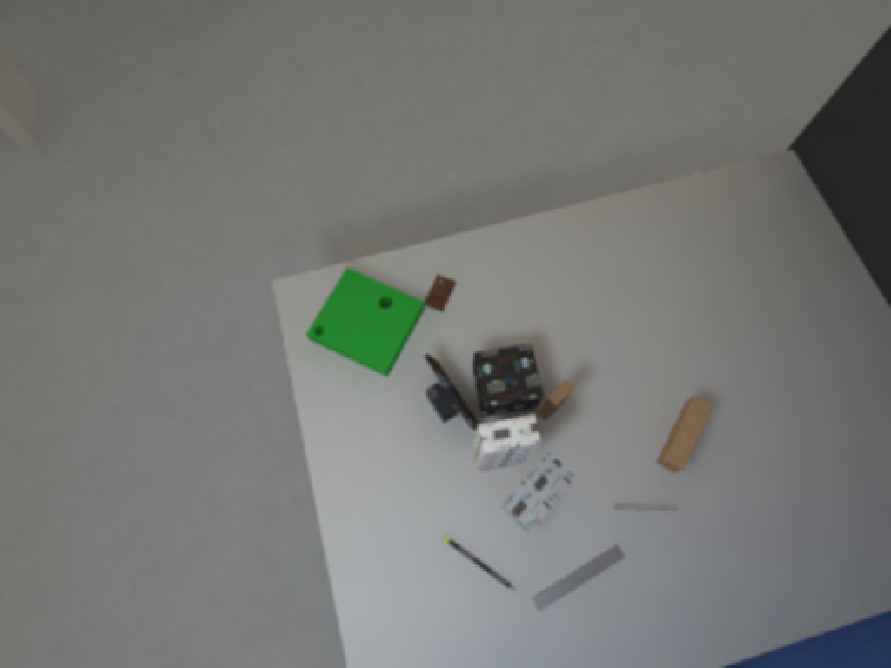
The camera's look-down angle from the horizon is 69 deg.
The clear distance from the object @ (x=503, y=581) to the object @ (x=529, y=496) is 80mm.
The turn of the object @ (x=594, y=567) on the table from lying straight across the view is 29 deg.
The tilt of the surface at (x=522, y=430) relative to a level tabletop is 0 deg.
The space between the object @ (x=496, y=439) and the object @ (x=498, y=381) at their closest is 50mm.
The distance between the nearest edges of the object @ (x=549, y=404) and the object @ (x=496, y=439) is 58mm.
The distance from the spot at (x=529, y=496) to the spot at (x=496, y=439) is 190mm.
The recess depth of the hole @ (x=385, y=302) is 30mm.
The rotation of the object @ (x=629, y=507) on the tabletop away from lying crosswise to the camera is 2 deg.
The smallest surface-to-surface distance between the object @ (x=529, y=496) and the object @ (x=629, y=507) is 73mm.
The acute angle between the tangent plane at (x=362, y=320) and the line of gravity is 90 deg.
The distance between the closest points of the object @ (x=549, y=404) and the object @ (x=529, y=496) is 53mm.
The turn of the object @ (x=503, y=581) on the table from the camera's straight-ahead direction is 54 deg.
